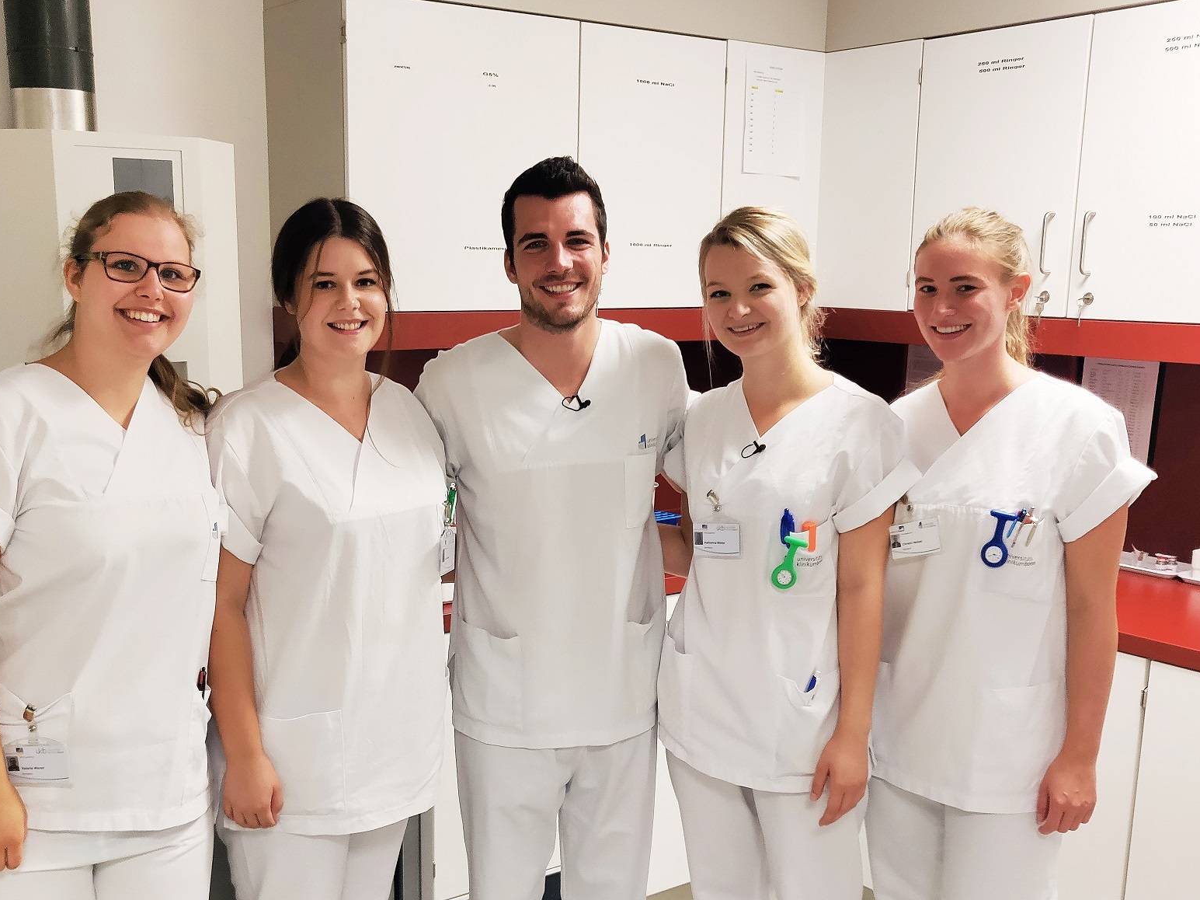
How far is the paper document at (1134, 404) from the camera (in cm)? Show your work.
Edge pixels: (1141, 360), (1141, 462)
Actual size ≈ 26.2 cm
Apparent size = 462 - 360 = 102 px
Focal length ≈ 1290 px
Depth = focal length · actual size / apparent size = 1290 · 26.2 / 102 = 331.4 cm
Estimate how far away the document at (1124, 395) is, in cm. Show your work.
Edge pixels: (1140, 360), (1141, 462)
Actual size ≈ 26.1 cm
Apparent size = √((1141 - 1140)² + (462 - 360)²) = 102 px
Depth = focal length · actual size / apparent size = 1290 · 26.1 / 102 = 330.1 cm
